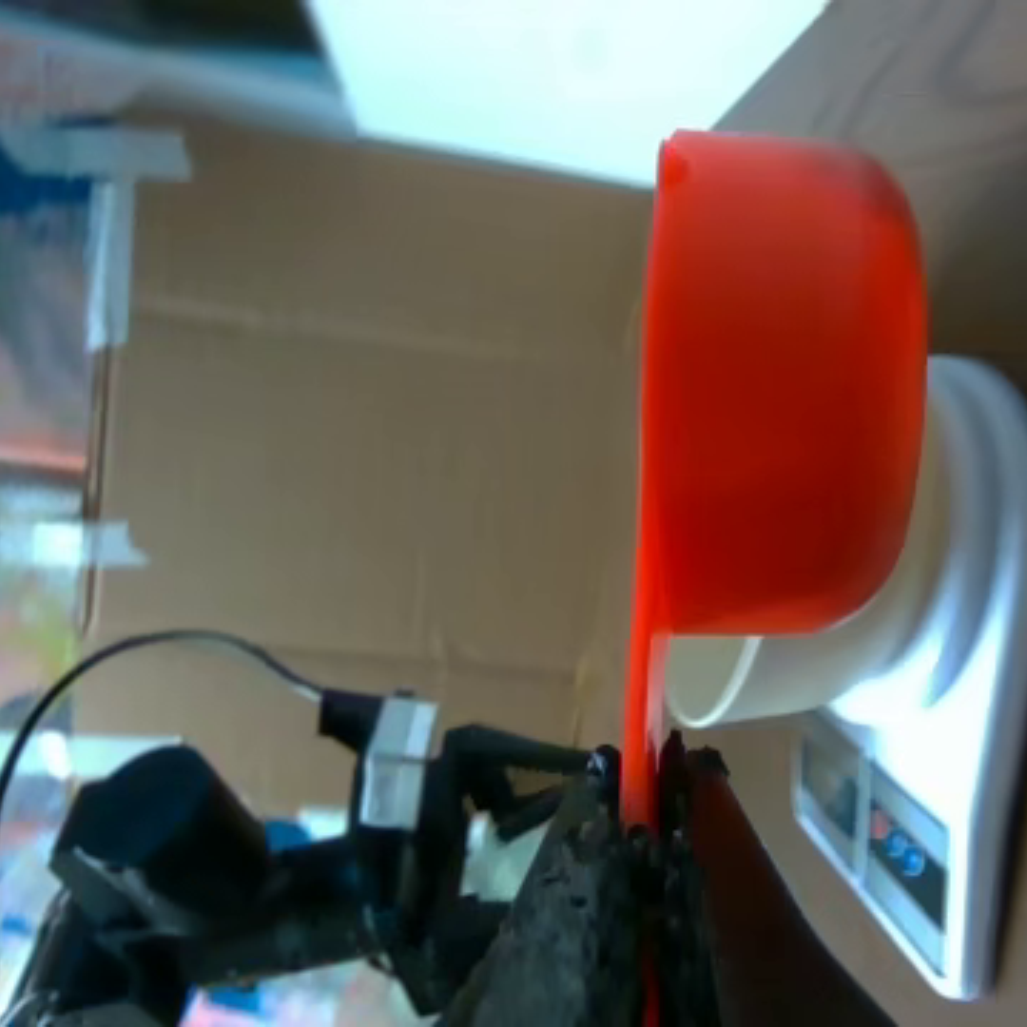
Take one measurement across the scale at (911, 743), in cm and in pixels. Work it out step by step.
Real size ~ 21.7 cm
Opposite edges: (884, 924), (973, 364)
Apparent size = sqrt((973 - 884)**2 + (924 - 364)**2) = 567 px
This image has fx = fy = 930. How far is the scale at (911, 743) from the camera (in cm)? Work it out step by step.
Distance = focal length * real size / apparent size = 930 * 21.7 / 567 = 35.6 cm
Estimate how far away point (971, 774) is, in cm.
30.3
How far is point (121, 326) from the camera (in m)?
1.05
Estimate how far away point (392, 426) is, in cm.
109.9
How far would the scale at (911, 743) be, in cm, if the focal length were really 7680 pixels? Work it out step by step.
Distance = focal length * real size / apparent size = 7680 * 21.7 / 567 = 293.9 cm
